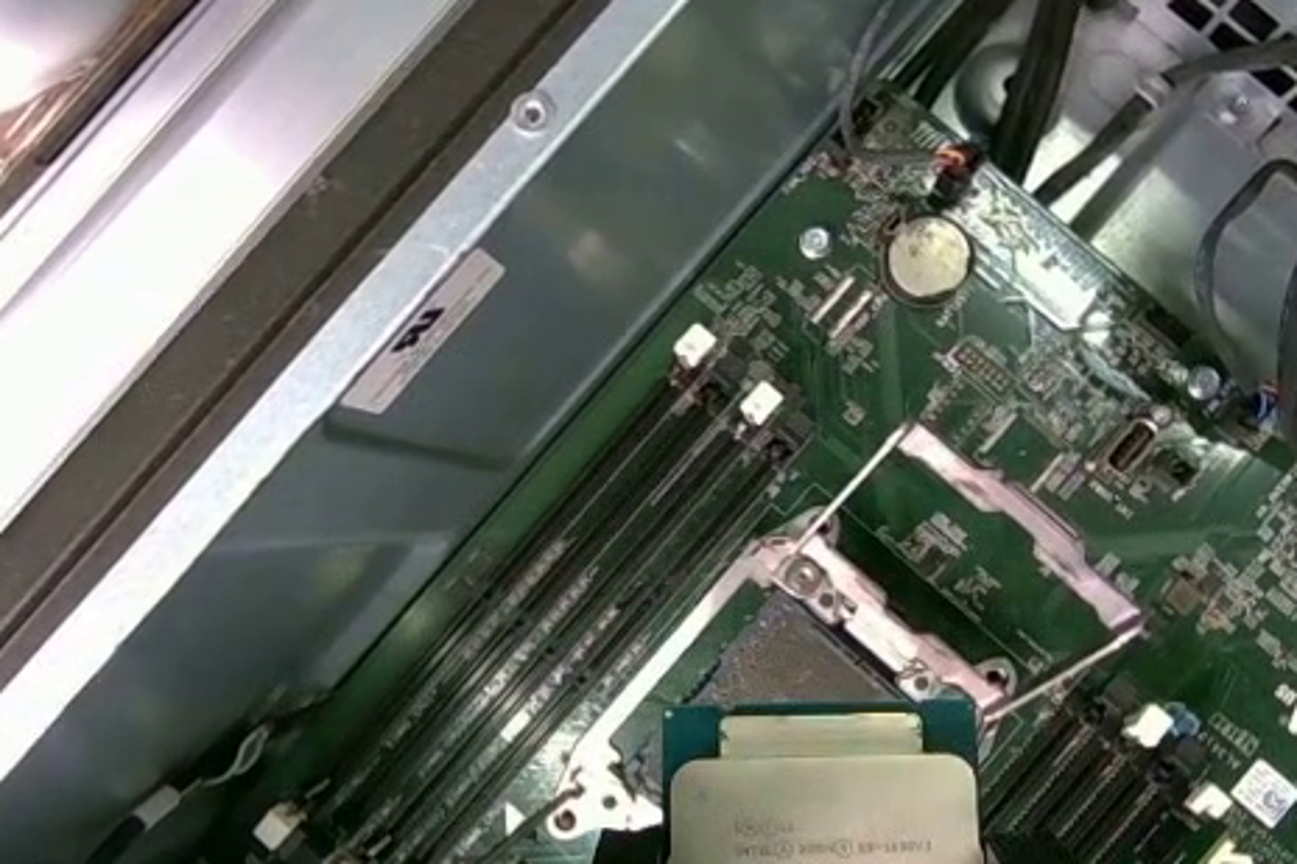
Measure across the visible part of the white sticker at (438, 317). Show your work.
Real size ~ 3.0 cm
Endpoints: (357, 410), (490, 258)
Size in the image = sqrt((490 - 357)**2 + (410 - 258)**2) = 202 px
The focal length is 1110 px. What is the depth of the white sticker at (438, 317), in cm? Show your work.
Distance = focal length * real size / size in the image = 1110 * 3.0 / 202 = 16.5 cm
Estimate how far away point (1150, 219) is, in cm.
28.8
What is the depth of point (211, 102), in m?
0.303
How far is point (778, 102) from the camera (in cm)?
22.8
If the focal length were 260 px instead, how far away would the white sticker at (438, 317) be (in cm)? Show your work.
Distance = focal length * real size / size in the image = 260 * 3.0 / 202 = 3.9 cm
